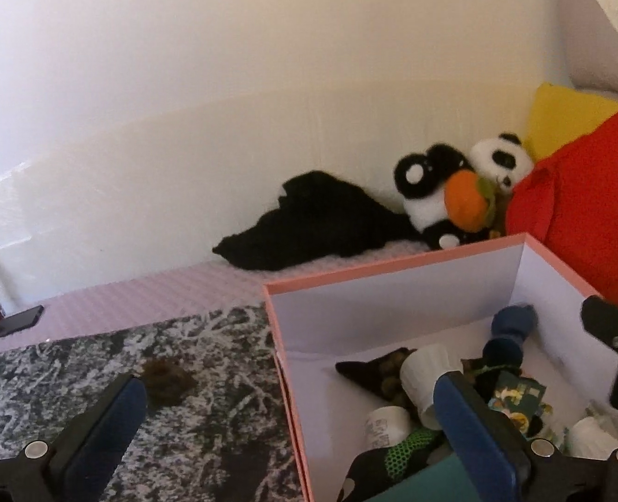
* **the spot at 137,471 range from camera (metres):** 0.231
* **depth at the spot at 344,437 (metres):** 0.264
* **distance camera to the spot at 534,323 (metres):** 0.293
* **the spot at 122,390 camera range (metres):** 0.076
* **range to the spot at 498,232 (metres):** 0.411
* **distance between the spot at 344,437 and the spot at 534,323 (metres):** 0.262
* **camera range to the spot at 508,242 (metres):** 0.325
